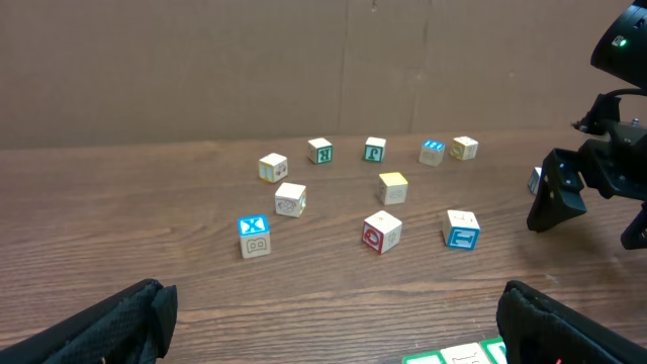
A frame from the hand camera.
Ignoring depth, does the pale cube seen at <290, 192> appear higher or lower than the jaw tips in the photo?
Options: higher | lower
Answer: higher
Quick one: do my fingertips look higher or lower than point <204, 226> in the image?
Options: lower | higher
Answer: lower
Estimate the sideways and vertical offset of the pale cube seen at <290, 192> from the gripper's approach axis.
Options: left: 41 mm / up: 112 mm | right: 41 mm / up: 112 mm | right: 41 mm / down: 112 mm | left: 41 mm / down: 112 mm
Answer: left: 41 mm / down: 112 mm
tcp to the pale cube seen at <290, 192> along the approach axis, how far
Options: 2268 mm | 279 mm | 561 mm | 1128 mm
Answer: 279 mm
